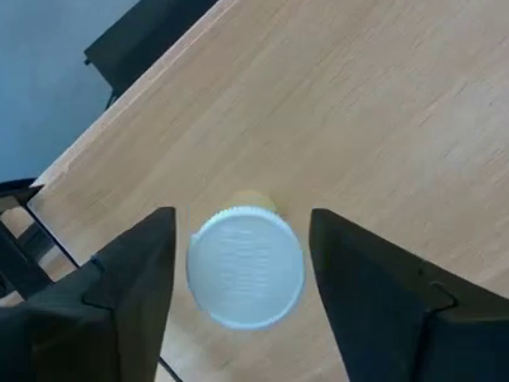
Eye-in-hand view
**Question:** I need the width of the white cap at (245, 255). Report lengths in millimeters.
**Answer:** 26

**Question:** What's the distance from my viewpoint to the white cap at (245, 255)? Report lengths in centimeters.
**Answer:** 9.1

